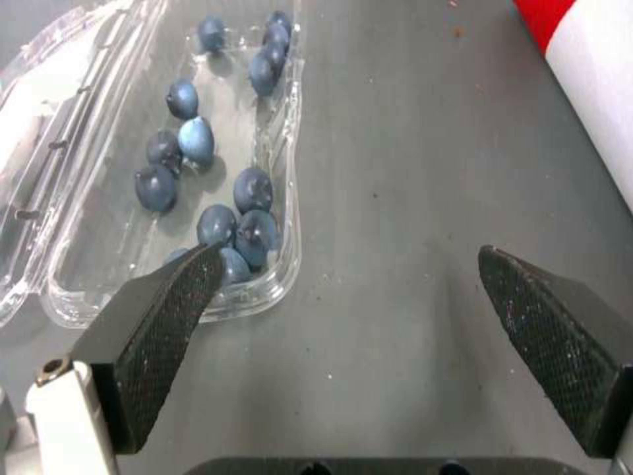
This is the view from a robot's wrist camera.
Is the separation between the takeout container seen at (165, 165) and the camera under 41 cm? (yes/no)
Yes.
Please tell me whether the surface at (443, 113) or the surface at (149, 330) is farther from the camera.
The surface at (443, 113).
If I'm looking through this camera, how far away is the surface at (453, 382)? Round it.
Around 12 cm.
Less than 11 cm from the camera: is that where the surface at (587, 70) is? (yes/no)
No.
Could you tell me how far apart the takeout container seen at (165, 165) and the surface at (587, 70) really are? Round it.
Best guess: 23 cm.
the depth at the surface at (146, 225)? Round it.
The camera is 17 cm from the surface at (146, 225).
